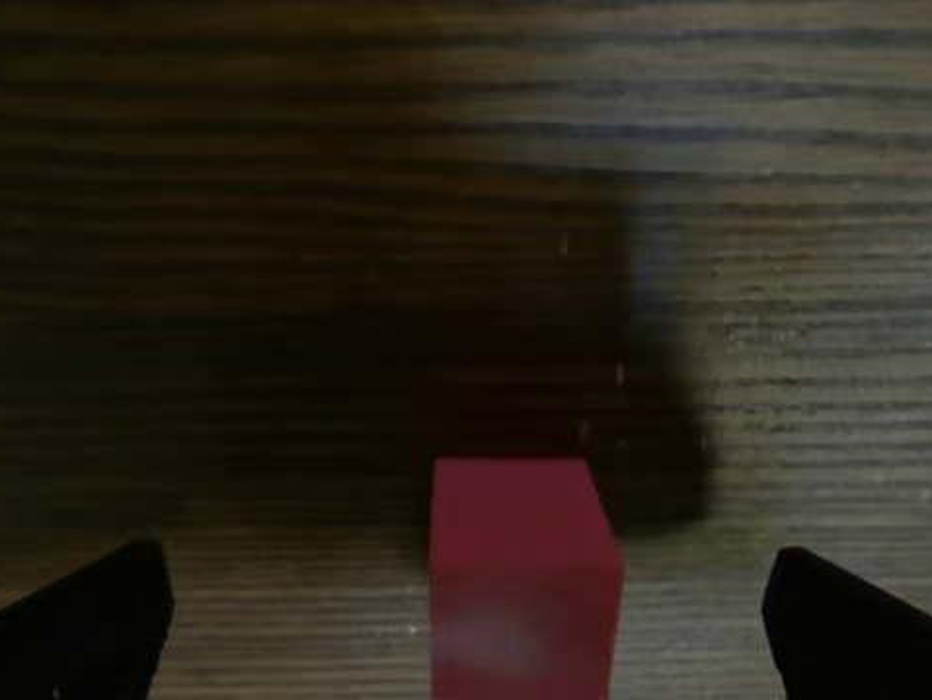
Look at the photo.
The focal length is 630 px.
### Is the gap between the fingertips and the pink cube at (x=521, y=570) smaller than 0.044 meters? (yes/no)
Yes.

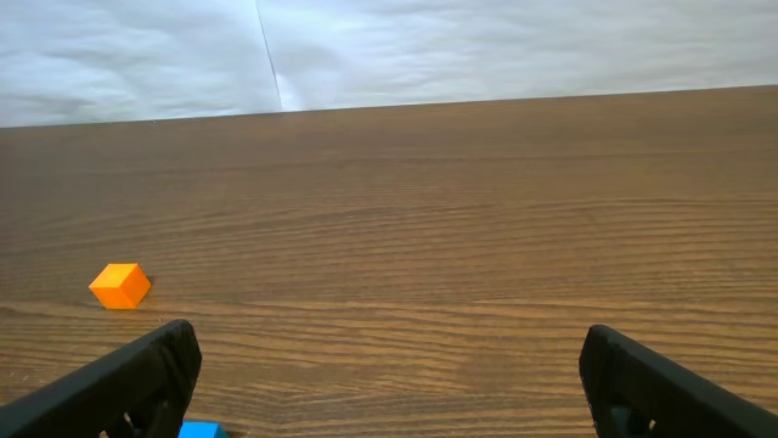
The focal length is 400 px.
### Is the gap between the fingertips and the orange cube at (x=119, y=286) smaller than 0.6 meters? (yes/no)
Yes.

